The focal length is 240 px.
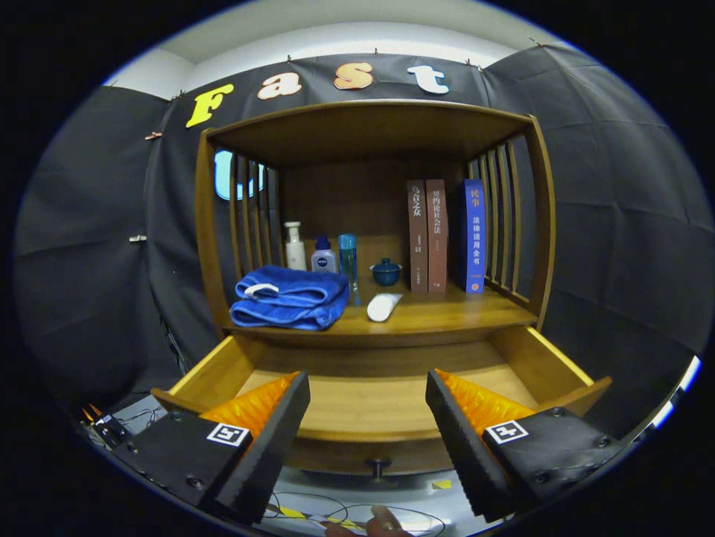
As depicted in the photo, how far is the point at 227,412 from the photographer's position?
0.08 metres

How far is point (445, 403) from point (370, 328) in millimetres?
269

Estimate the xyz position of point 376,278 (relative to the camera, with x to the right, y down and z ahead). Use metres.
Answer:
(0.045, 0.027, 0.573)

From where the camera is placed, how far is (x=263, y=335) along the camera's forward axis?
35.9 centimetres

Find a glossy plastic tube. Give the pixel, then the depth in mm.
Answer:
(383, 306), 409 mm

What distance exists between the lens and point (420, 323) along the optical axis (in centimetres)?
36.1

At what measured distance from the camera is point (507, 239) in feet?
1.37

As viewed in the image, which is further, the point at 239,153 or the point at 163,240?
the point at 163,240

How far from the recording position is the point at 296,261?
1.868 ft

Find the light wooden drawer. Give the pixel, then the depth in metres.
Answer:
(370, 395), 0.336 metres

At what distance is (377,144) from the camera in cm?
46.0

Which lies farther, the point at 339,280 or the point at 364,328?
the point at 339,280

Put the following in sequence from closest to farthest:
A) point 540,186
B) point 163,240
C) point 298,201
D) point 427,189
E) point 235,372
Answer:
point 540,186
point 235,372
point 427,189
point 298,201
point 163,240

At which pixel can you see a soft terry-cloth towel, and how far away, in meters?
(290, 297), 0.391 meters

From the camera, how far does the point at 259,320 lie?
368 millimetres

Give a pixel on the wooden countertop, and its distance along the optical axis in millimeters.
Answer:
(437,317), 378 millimeters

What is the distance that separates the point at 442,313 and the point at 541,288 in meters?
0.17

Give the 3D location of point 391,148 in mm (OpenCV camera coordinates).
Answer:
(74, -315, 494)

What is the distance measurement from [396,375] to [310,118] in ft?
1.65

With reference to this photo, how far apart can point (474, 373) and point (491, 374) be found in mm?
32

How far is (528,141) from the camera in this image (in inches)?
10.44
